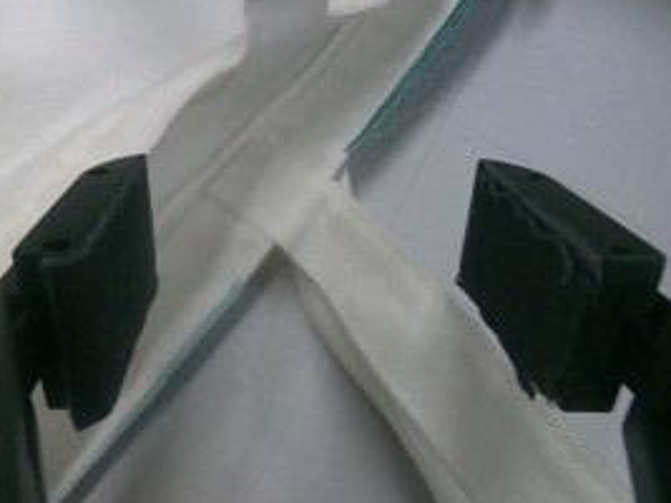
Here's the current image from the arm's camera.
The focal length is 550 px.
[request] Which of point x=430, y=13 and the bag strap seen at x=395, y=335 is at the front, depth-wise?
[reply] the bag strap seen at x=395, y=335
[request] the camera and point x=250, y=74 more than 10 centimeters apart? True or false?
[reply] true
